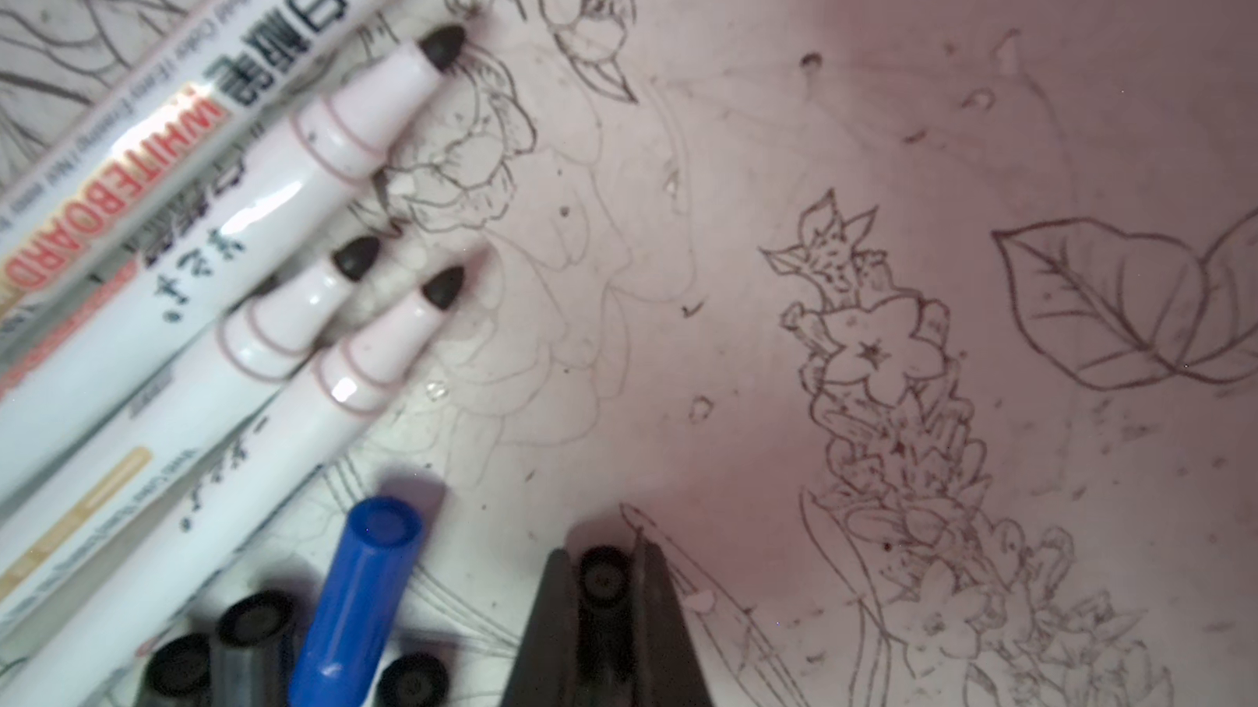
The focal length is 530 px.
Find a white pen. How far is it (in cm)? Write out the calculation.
Pixel: (314, 419)
Opposite edges: (190, 494), (243, 545)
Span in the image = √((243 − 190)² + (545 − 494)²) = 74 px
Real span ≈ 1.1 cm
Depth = focal length × real span ÷ span in the image = 530 × 1.1 ÷ 74 = 7.9 cm
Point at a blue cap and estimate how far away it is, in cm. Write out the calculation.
Pixel: (371, 561)
Opposite edges: (320, 600), (391, 625)
Span in the image = √((391 − 320)² + (625 − 600)²) = 75 px
Real span ≈ 1.2 cm
Depth = focal length × real span ÷ span in the image = 530 × 1.2 ÷ 75 = 8.5 cm
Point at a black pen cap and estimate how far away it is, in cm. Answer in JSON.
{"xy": [174, 694], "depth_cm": 9.3}
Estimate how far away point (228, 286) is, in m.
0.077
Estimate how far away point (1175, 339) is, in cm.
8.9
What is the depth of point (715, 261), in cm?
8.6
